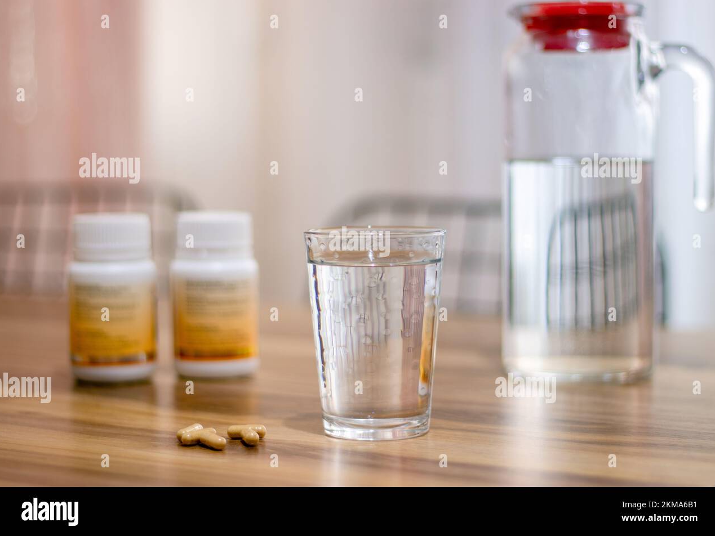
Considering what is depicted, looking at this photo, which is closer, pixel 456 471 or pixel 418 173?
pixel 456 471

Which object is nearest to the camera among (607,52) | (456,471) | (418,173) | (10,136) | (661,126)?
(456,471)

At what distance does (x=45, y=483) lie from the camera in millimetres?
512

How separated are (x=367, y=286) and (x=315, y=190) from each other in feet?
7.71

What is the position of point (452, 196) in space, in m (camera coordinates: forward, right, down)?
(2.62, 0.28, -0.21)

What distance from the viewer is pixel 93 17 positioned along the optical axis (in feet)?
10.1

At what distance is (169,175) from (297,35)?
0.65m

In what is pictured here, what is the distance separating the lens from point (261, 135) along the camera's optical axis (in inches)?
119

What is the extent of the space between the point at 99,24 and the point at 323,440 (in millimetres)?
2775

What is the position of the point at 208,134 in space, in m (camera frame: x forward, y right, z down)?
(3.06, -0.51, -0.45)

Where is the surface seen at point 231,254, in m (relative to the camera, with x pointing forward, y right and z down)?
(0.83, -0.12, -0.01)

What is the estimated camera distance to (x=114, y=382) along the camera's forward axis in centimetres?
81

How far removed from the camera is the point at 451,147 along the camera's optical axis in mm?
2607

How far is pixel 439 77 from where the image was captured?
2.63m

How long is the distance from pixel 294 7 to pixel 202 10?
0.33 m

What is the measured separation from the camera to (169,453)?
0.57 meters

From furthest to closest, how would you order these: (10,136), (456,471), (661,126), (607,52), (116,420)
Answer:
(10,136)
(661,126)
(607,52)
(116,420)
(456,471)

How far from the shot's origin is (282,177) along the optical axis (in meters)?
3.00

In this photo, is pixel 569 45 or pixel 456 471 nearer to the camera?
pixel 456 471

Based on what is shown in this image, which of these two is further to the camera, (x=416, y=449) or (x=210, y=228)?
(x=210, y=228)

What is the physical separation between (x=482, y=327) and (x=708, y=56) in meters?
1.25

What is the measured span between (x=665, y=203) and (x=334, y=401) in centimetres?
176

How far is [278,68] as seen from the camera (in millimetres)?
2983
